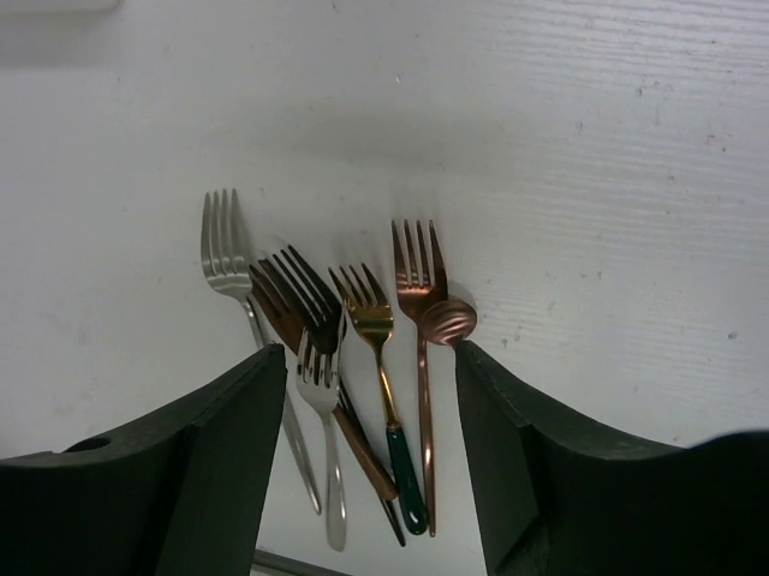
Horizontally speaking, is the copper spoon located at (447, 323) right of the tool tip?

Yes

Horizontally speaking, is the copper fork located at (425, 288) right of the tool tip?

Yes

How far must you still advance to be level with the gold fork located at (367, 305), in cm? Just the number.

7.7

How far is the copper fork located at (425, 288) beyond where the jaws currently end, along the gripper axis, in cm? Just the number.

7.6

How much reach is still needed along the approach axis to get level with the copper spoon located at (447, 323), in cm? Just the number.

6.1

